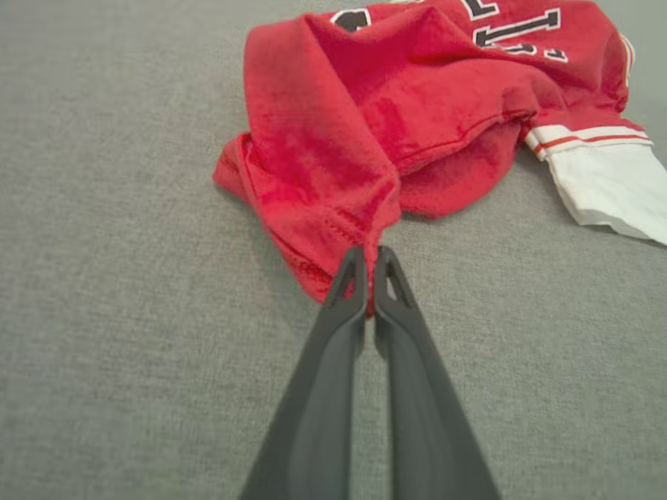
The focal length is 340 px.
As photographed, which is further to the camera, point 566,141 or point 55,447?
point 566,141

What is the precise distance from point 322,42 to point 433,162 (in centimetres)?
7.9

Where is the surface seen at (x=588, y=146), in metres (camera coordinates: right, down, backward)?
(0.188, -0.077, -0.231)

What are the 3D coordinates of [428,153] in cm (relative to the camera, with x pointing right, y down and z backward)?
(4.5, -4.6, -15.6)

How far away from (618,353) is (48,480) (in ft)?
0.779

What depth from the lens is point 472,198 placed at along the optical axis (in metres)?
0.183

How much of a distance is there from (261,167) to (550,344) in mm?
159

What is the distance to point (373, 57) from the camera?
0.172 metres

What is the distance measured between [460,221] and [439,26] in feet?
0.356

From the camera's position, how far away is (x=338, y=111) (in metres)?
0.133

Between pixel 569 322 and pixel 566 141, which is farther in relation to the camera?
pixel 566 141

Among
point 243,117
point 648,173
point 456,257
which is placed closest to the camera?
point 456,257

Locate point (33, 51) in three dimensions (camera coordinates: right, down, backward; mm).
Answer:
(-191, -126, -214)

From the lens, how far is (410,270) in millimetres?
161

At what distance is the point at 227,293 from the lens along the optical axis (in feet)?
0.476

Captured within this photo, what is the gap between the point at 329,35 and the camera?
0.152m

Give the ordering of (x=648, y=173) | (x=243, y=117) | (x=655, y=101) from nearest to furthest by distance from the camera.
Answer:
(x=243, y=117) < (x=648, y=173) < (x=655, y=101)

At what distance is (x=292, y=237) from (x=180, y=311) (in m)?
0.054

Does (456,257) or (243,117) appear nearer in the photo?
(456,257)

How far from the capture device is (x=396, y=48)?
0.579ft

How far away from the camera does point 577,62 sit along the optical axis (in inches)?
8.14

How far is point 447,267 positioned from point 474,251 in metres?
0.020

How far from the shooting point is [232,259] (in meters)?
0.152
